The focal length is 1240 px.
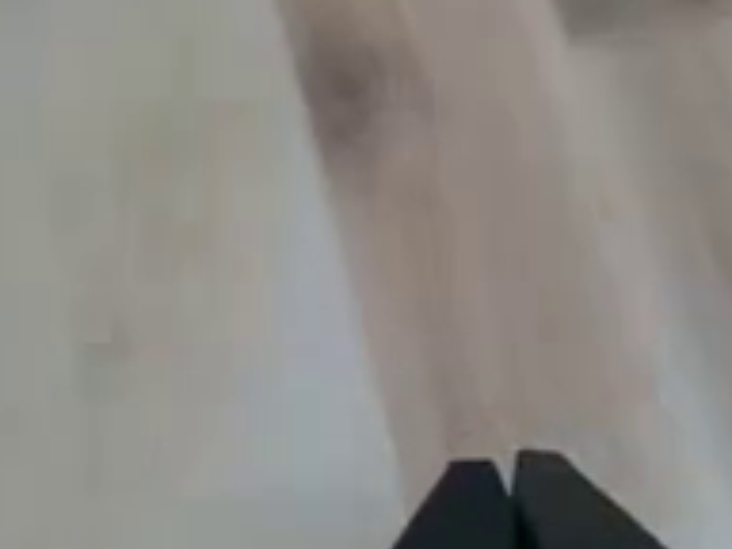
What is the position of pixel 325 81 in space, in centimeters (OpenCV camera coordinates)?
(-0.6, -3.1, 19.9)

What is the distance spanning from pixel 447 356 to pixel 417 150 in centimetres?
3.4

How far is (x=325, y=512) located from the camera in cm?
17.5

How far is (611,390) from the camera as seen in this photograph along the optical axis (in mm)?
178

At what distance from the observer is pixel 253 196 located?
0.634 feet

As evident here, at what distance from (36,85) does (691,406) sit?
4.55 inches

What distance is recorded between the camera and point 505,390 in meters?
0.18

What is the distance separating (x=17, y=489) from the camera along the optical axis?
0.588 feet

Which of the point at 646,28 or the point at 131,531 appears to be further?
the point at 646,28

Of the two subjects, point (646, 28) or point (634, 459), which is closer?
point (634, 459)

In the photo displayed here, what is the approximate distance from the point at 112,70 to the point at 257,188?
0.03 meters

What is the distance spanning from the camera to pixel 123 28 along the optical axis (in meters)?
0.21

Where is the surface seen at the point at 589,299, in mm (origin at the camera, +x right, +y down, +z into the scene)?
(33, 4, 183)

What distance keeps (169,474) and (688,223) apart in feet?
0.28

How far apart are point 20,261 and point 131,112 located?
0.03 meters

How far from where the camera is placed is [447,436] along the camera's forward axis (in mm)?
177

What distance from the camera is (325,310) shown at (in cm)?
18.5

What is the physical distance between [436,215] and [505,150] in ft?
0.05

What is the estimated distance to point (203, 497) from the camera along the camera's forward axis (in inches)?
6.96

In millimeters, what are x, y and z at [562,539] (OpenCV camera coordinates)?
(14, 19, 86)
